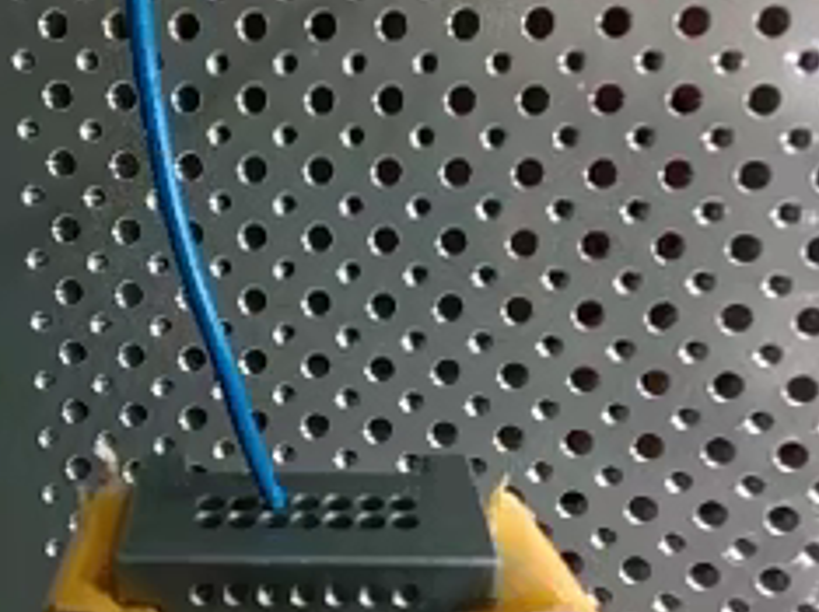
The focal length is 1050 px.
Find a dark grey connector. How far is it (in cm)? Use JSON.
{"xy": [309, 529], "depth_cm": 11.3}
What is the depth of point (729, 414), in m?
0.309
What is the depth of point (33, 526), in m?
0.362
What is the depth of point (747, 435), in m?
0.309
